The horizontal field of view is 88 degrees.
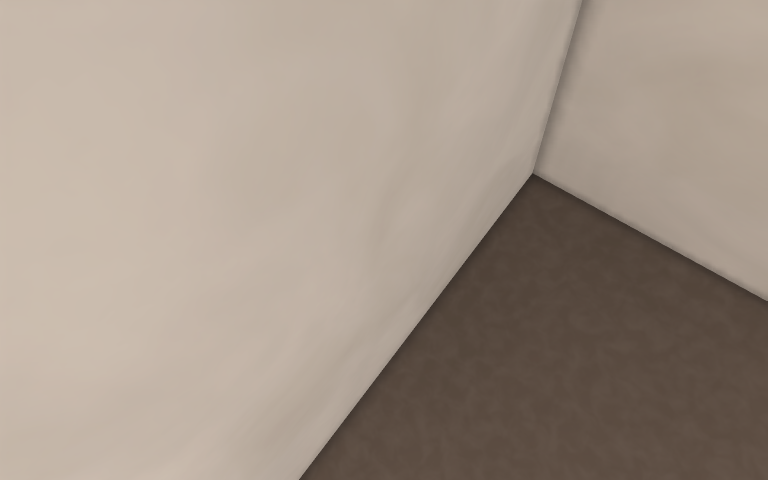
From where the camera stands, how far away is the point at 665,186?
985 millimetres

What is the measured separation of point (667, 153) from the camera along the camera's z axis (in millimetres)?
896

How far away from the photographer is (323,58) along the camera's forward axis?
1.037ft

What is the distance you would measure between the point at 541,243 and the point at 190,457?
108.8cm

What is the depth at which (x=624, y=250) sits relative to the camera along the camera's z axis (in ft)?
3.956

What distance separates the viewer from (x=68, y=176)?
21.9 cm

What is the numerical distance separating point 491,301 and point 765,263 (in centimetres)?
66.7

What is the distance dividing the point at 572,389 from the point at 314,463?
2.552 feet

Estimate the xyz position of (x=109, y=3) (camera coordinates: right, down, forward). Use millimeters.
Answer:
(-130, -112, 190)

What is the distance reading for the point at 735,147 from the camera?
0.774 metres

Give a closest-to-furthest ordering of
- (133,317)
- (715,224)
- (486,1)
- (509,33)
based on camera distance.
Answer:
(133,317) < (486,1) < (509,33) < (715,224)

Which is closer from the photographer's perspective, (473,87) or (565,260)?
(473,87)

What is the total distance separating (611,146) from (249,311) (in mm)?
956

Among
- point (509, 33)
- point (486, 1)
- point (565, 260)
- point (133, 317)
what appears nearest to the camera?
point (133, 317)

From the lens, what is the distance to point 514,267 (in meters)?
1.256

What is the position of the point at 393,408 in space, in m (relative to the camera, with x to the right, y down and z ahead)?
(0.028, 0.504, 1.195)

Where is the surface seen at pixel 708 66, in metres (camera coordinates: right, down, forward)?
(0.554, -0.296, 0.682)

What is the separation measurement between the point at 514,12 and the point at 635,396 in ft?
3.405

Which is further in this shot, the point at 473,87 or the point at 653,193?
the point at 653,193

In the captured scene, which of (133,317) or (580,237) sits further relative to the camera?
(580,237)

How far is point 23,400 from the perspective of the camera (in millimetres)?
277

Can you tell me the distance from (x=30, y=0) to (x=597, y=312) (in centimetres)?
129.9

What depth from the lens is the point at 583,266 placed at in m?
1.215
